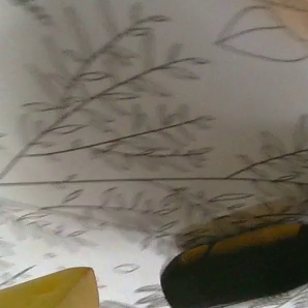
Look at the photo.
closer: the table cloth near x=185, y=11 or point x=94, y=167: the table cloth near x=185, y=11
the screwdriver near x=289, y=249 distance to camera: 91mm
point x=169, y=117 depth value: 83mm
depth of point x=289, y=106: 74mm
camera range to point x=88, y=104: 86mm
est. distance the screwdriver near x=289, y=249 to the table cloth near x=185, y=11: 58mm
